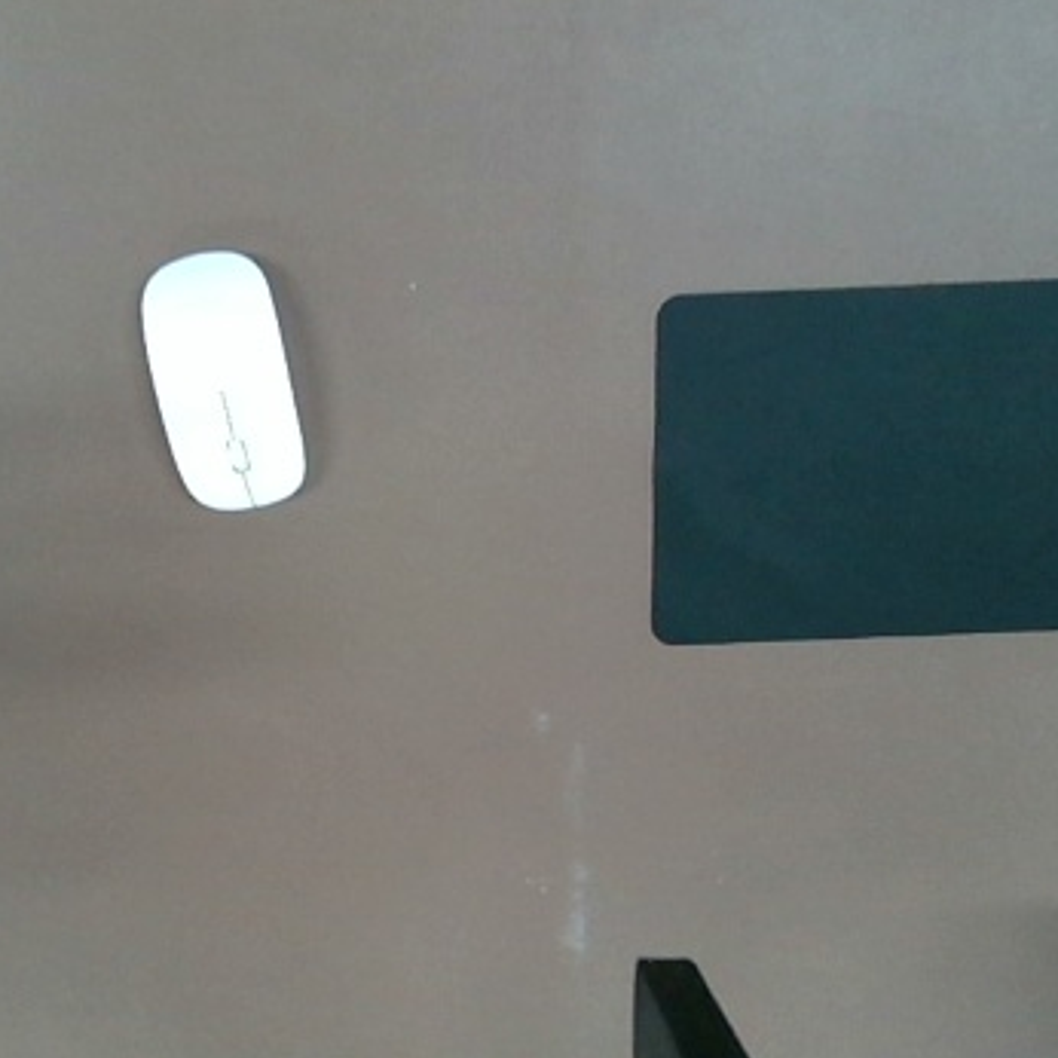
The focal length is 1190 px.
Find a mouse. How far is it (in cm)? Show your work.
Position in the image: (224, 380)
Edge pixels: (192, 254), (252, 510)
Span in the image = √((252 - 192)² + (510 - 254)²) = 263 px
Physical span ≈ 11.4 cm
Depth = focal length × physical span / span in the image = 1190 × 11.4 / 263 = 51.6 cm
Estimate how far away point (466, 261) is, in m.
0.508
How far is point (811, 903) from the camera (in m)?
0.593
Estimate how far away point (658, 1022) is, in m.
0.135
